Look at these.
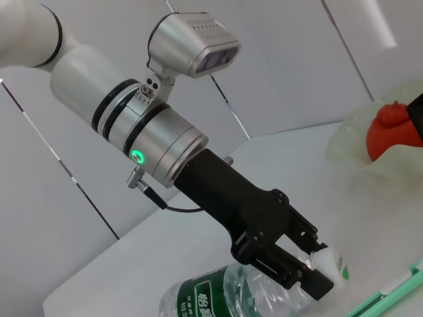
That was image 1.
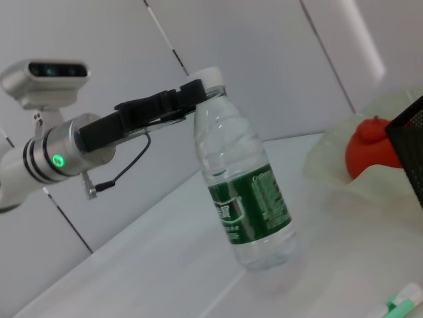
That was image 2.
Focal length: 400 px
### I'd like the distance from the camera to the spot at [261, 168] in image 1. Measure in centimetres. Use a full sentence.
The camera is separated from the spot at [261, 168] in image 1 by 76.1 cm.

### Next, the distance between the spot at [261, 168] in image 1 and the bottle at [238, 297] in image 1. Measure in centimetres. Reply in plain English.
Straight-line distance, the spot at [261, 168] in image 1 to the bottle at [238, 297] in image 1: 44.7 cm.

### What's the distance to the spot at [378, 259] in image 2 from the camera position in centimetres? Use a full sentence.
From where the picture was taken, the spot at [378, 259] in image 2 is about 35.0 cm away.

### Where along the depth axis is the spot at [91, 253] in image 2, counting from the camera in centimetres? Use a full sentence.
Measured from the camera, the spot at [91, 253] in image 2 is 89.3 cm away.

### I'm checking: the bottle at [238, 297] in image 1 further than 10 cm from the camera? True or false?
true

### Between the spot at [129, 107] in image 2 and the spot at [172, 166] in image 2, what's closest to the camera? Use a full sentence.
Depth-wise, of the spot at [129, 107] in image 2 and the spot at [172, 166] in image 2, the nearer is the spot at [129, 107] in image 2.

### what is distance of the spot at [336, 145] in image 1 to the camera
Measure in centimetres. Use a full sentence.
Measured from the camera, the spot at [336, 145] in image 1 is 50.5 cm away.

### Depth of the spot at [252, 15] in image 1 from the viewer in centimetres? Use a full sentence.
Measured from the camera, the spot at [252, 15] in image 1 is 75.2 cm away.

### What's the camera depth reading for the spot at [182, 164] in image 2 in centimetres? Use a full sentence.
Relative to the camera, the spot at [182, 164] in image 2 sits at a depth of 97.1 cm.

